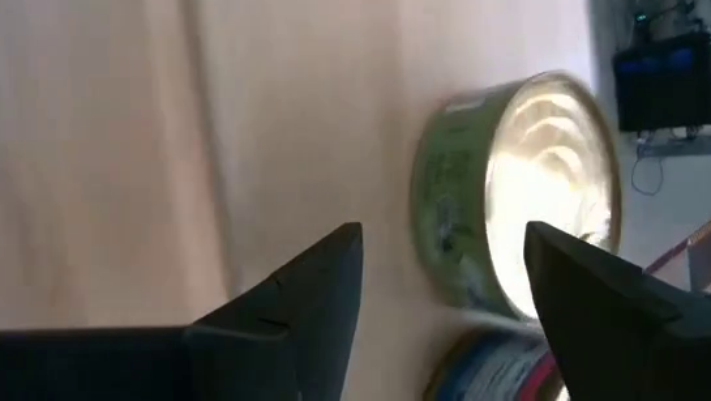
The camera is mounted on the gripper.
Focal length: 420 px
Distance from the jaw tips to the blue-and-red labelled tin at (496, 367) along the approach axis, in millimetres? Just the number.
13

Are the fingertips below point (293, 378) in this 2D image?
no

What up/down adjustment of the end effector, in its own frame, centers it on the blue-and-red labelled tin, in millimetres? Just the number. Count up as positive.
-57

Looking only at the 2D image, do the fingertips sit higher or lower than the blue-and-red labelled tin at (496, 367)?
higher

